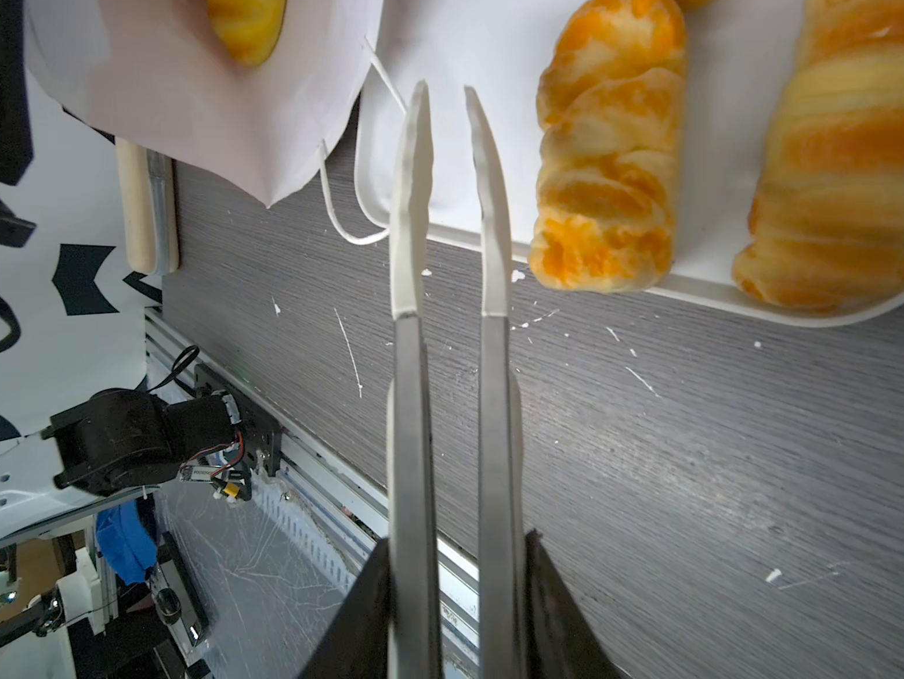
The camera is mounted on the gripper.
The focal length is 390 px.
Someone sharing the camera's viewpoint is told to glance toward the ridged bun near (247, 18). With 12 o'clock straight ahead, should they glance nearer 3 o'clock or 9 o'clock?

9 o'clock

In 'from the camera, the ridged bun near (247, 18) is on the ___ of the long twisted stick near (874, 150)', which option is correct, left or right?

left

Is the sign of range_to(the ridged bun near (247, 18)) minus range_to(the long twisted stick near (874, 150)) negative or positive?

positive

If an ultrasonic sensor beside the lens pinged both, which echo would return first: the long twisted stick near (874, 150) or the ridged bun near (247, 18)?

the long twisted stick

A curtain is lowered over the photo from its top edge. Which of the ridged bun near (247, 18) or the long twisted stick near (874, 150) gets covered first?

the ridged bun

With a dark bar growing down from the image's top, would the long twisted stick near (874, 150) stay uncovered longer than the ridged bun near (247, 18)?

yes

